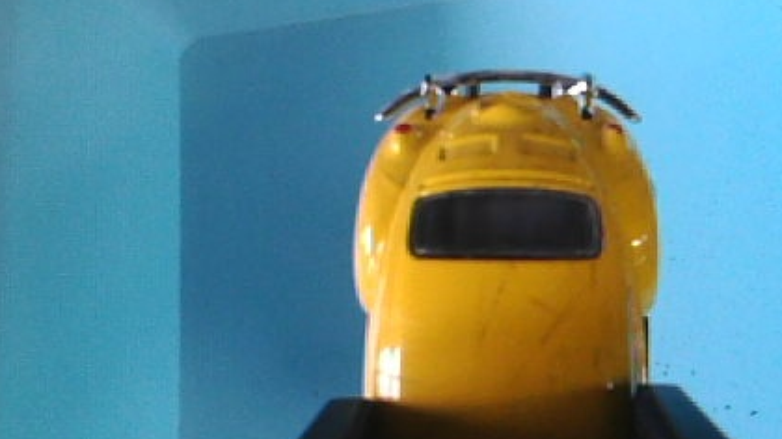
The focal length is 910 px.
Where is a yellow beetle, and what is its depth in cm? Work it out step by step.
Position in the image: (509, 244)
Endpoints: (365, 387), (633, 387)
Span in pixels = 633 - 365 = 268 px
Real span ≈ 3.2 cm
Distance from the camera = focal length × real span / span in pixels = 910 × 3.2 / 268 = 10.9 cm
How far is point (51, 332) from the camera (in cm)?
23.5
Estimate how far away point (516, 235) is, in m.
0.11
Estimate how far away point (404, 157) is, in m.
0.12
